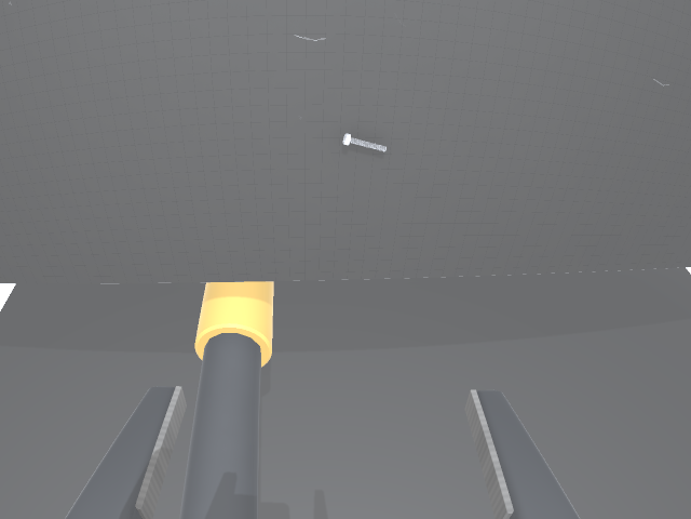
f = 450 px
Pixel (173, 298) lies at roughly 36.6 inches from the camera.
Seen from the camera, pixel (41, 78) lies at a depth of 11.9 inches.
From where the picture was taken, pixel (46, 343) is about 31.3 inches away.
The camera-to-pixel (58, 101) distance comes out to 12.5 inches.
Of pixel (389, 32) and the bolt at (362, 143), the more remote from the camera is the bolt at (362, 143).
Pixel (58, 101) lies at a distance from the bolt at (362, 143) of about 10.5 inches.
